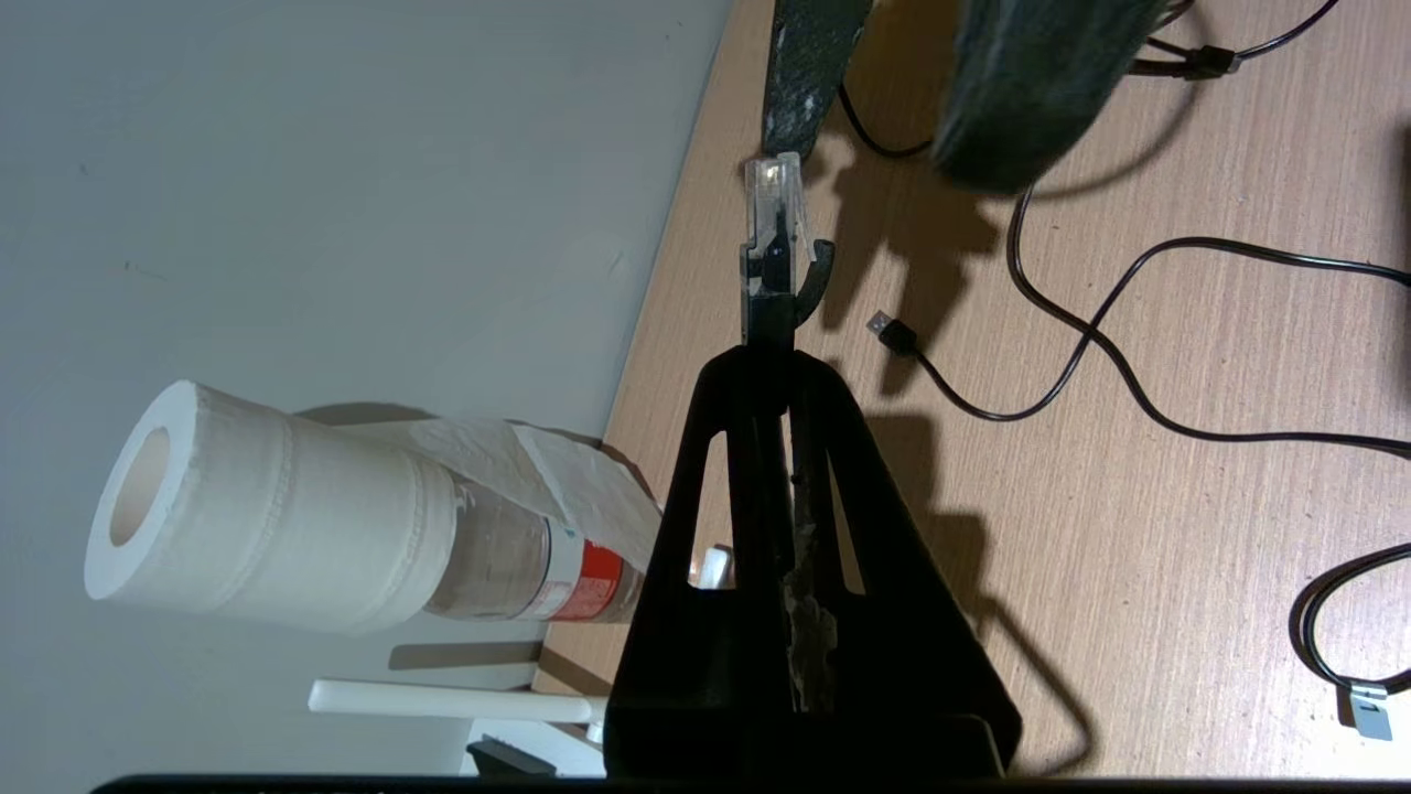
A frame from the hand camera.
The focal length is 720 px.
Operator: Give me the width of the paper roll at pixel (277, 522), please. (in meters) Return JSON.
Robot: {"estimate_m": 0.074}
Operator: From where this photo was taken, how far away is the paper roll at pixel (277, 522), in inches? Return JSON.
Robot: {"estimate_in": 9.7}
